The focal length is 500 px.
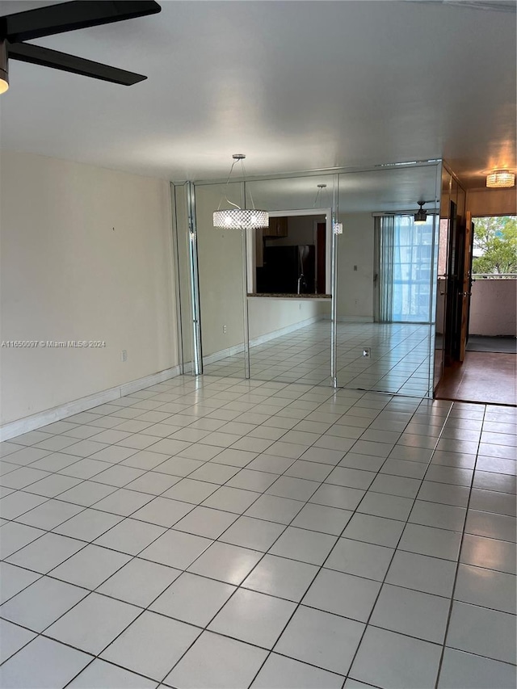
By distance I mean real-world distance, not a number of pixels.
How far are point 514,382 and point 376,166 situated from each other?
2691mm

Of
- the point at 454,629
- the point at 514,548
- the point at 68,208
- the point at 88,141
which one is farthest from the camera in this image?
the point at 68,208

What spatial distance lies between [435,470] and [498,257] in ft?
22.2

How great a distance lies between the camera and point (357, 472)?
3.18 metres

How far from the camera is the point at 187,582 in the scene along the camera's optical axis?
2.15 metres

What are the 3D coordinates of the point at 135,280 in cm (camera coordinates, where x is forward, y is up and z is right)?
(519, 66, -128)

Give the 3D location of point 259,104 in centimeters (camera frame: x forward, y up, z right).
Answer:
(272, 130, 1)

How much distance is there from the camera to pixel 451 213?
539 cm

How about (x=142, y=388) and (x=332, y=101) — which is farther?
(x=142, y=388)

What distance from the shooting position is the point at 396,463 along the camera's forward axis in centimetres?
332

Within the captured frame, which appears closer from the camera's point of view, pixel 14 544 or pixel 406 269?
pixel 14 544

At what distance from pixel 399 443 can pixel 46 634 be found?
2589mm

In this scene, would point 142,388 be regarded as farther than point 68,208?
Yes

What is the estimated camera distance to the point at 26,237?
12.9 ft

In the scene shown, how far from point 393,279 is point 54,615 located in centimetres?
477

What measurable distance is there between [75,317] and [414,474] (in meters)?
3.09

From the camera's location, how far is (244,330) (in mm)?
5859

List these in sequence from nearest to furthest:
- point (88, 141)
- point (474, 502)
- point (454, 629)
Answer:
point (454, 629)
point (474, 502)
point (88, 141)

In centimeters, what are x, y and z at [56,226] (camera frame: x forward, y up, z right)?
(420, 99, -169)

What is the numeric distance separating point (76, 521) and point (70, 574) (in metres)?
0.47

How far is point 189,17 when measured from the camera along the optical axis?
174cm

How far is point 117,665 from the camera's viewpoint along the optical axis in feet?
5.66

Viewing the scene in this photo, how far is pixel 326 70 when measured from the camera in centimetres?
225
